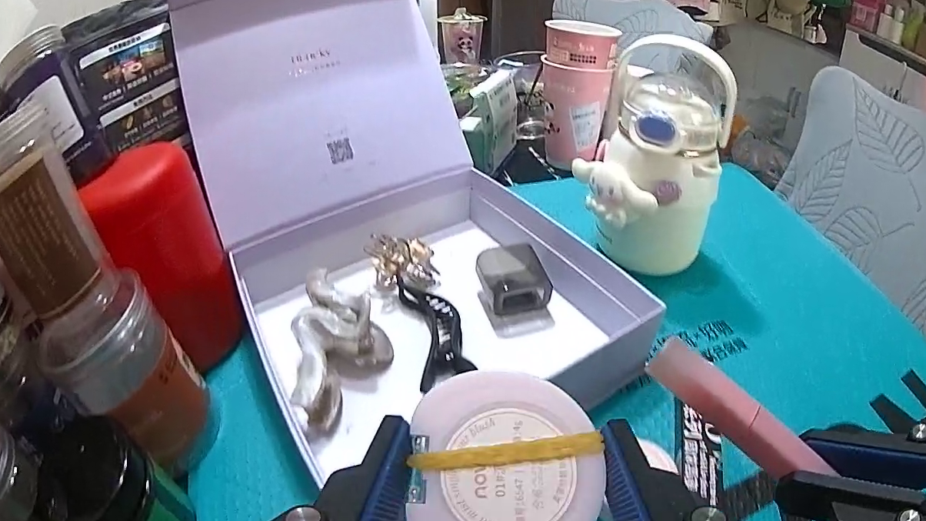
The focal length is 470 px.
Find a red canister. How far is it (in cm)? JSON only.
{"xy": [157, 247], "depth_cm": 23.2}
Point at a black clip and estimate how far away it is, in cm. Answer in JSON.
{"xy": [443, 335], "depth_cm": 31.1}
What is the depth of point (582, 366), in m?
0.249
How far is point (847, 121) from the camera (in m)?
0.467
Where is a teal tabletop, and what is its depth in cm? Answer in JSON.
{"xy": [795, 339], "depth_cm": 33.4}
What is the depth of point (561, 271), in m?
0.352
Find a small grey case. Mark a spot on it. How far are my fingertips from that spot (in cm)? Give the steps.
Where the fingertips would meet: at (499, 428), depth ~ 13.1 cm
Small grey case: at (512, 289), depth ~ 32.0 cm
Forward = object depth - fingertip depth = 32.0 - 13.1 = 18.9 cm
Right of the fingertips ~ 0.9 cm
Down from the fingertips ~ -4.5 cm
Distance = sqrt(forward**2 + right**2 + down**2) = sqrt(18.9**2 + 0.9**2 + (-4.5)**2) = 19.4 cm
